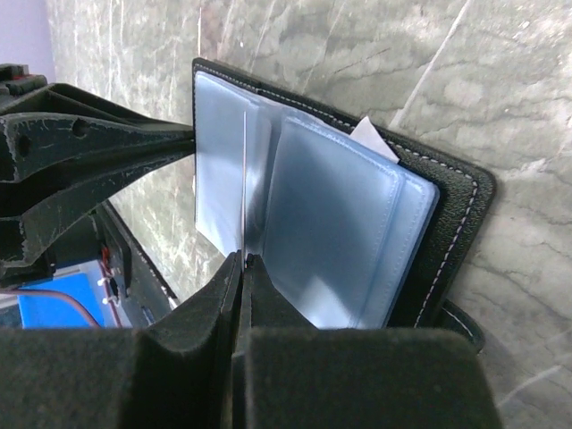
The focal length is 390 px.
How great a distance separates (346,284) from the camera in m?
0.143

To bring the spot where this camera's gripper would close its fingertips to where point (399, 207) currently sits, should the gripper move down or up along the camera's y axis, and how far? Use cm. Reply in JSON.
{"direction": "up", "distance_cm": 2.0}

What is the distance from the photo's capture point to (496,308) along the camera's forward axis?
0.358 feet

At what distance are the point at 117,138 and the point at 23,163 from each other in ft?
0.167

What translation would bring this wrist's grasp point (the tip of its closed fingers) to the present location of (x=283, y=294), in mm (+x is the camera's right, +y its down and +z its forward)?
(15, 18, 26)

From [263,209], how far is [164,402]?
5.26 inches

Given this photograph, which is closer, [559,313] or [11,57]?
[559,313]

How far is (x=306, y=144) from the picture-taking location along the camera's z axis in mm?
146

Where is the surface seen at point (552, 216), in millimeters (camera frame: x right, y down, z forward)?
(62, 0, 94)

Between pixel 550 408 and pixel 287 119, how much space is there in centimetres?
12.0

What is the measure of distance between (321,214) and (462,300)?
55 millimetres

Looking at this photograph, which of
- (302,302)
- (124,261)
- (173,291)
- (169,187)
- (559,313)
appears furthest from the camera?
(124,261)

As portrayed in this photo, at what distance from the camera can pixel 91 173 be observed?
169 millimetres

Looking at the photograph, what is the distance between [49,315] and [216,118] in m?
0.569

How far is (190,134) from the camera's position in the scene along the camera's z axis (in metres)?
0.214

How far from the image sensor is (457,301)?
118mm

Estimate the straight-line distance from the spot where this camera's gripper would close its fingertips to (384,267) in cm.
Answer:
5.2

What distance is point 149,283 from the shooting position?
37.8 cm

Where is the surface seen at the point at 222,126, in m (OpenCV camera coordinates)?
(-0.030, -0.042, 0.184)

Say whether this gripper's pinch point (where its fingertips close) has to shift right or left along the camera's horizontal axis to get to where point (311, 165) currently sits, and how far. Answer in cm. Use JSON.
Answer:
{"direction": "right", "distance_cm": 2.5}

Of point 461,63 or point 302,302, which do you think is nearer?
point 461,63

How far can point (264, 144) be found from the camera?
6.45 inches

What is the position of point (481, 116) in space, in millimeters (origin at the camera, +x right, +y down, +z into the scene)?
(50, -25, 102)

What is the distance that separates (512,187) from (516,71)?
0.028 meters

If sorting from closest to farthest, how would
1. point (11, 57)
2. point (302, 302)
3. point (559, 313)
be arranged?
point (559, 313), point (302, 302), point (11, 57)

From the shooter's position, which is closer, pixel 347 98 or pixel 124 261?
pixel 347 98

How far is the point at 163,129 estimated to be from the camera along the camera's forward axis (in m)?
0.201
